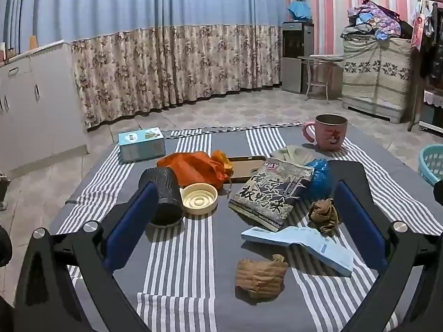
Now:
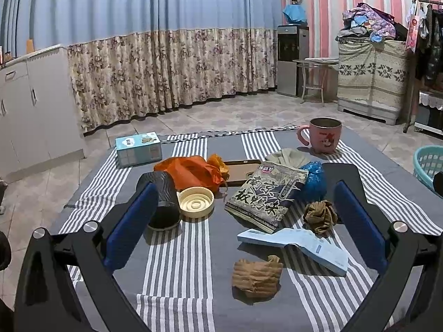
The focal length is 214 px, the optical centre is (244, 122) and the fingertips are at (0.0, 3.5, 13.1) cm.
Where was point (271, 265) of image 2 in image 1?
[276, 265]
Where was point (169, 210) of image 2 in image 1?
[172, 207]
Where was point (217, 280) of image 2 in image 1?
[220, 280]
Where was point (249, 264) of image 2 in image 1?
[253, 263]
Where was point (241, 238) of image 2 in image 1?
[245, 236]
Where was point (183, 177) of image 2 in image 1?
[186, 173]
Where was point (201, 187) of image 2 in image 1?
[204, 184]
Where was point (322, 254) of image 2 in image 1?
[327, 253]
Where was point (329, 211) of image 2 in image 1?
[334, 209]
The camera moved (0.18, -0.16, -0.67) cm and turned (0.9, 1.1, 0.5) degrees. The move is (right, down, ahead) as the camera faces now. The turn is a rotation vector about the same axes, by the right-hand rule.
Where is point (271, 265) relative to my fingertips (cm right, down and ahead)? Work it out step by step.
Same point in image 1: (276, 265)
Lens distortion: too large to triangulate
Depth by eye ≈ 17.7 cm
Right of the camera ≈ 2.7 cm
Down from the camera ≈ 14.2 cm
Offset = (right, down, depth) - fingertips = (2.7, 14.2, 17.7) - (0.0, 3.5, 13.1) = (2.7, 10.7, 4.6) cm
If I closed now, would that point be between the fingertips? no
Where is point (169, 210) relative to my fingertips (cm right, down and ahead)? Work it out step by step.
Same point in image 1: (172, 207)
Lens distortion: too large to triangulate
Depth by eye ≈ 26.0 cm
Right of the camera ≈ -10.2 cm
Down from the camera ≈ 11.9 cm
Offset = (right, down, depth) - fingertips = (-10.2, 11.9, 26.0) - (0.0, 3.5, 13.1) = (-10.2, 8.4, 12.9) cm
If I closed now, would that point be between the fingertips? no
